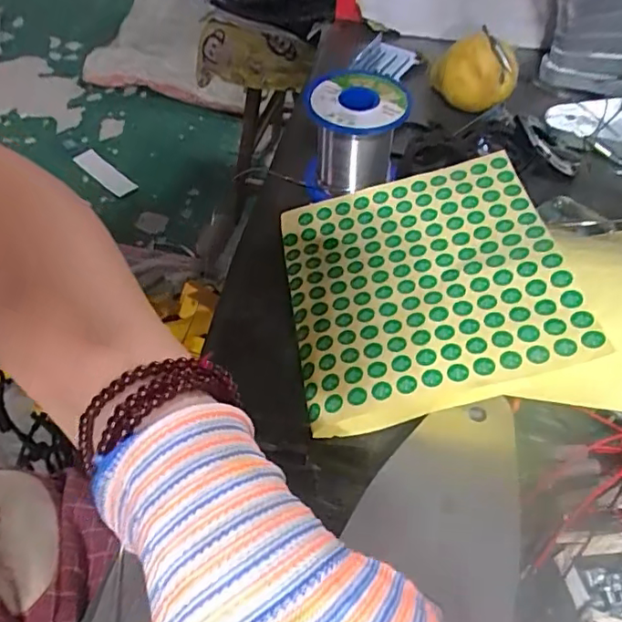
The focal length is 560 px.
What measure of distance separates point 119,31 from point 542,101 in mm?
2482

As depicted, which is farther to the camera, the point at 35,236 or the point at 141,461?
the point at 35,236

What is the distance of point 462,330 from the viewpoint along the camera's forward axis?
275 mm

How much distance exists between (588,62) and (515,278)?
0.296 meters

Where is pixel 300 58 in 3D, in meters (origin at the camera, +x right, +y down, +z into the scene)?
(-0.019, -0.463, 1.032)

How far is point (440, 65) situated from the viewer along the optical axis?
450 millimetres

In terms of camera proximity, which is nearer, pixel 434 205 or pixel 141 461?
pixel 141 461

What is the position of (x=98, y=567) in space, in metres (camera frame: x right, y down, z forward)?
(-0.128, 0.155, 0.340)

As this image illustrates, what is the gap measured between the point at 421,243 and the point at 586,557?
173 millimetres

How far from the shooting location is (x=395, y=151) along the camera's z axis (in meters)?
0.404

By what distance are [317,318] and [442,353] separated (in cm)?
7.3

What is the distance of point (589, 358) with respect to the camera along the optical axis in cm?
24.6

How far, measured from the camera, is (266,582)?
0.124m

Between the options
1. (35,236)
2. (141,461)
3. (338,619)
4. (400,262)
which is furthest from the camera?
(400,262)

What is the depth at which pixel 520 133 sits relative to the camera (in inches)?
16.22

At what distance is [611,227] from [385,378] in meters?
0.178

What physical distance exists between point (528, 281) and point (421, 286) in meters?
0.053

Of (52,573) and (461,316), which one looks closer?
(461,316)

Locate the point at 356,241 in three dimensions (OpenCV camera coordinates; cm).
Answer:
(2.7, -4.2, 33.6)

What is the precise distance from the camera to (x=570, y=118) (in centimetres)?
42.8

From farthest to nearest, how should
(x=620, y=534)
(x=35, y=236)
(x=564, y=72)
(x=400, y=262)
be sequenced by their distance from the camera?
(x=564, y=72)
(x=400, y=262)
(x=620, y=534)
(x=35, y=236)

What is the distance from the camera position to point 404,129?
0.433 metres

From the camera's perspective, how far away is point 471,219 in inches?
12.57
